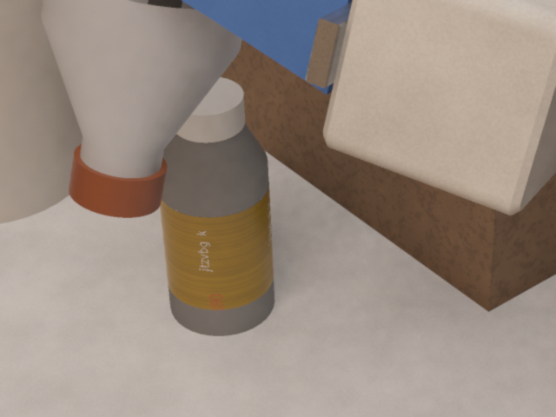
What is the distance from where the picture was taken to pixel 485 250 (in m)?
0.635

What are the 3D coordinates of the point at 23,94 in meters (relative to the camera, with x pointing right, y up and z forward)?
(-0.115, 0.052, 0.670)

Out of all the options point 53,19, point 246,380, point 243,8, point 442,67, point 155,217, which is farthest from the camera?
point 155,217

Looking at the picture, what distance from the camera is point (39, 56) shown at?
66.2cm

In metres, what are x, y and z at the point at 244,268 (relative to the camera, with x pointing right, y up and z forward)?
(-0.014, -0.026, 0.626)

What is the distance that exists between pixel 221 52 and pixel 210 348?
0.229m

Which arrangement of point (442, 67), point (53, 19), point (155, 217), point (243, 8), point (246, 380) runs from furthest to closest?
point (155, 217) → point (246, 380) → point (53, 19) → point (243, 8) → point (442, 67)

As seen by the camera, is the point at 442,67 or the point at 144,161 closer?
the point at 442,67

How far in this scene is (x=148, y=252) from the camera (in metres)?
0.695

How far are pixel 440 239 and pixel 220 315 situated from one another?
4.14 inches

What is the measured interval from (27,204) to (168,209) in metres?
0.127

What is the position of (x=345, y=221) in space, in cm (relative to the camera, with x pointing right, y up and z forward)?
(3.2, -0.6, 70.9)

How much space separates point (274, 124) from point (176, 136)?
0.145 meters

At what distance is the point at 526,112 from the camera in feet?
1.107

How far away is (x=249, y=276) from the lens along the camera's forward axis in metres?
0.630

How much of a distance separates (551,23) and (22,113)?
1.281 ft

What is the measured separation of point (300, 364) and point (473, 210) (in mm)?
99

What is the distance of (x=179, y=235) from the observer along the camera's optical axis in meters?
0.618

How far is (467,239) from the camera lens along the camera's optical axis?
2.108 ft

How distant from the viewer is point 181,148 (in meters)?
0.601

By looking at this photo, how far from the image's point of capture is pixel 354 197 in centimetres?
70.6

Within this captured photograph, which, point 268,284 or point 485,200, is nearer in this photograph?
point 485,200
